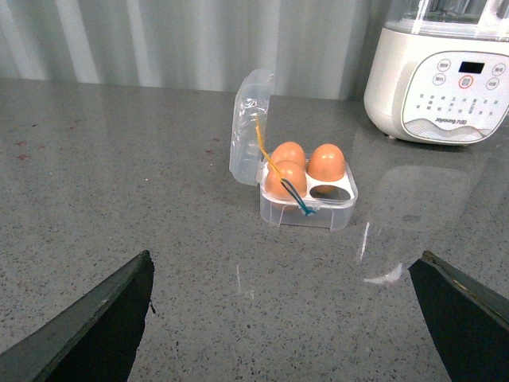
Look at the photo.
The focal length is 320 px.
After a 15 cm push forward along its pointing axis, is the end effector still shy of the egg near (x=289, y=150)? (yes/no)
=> Yes.
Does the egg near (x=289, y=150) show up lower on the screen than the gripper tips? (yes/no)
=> No.
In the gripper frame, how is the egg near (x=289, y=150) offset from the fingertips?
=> Shift 3.1 cm to the right, 6.4 cm down and 25.2 cm forward.
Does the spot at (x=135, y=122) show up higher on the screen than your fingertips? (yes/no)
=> Yes.
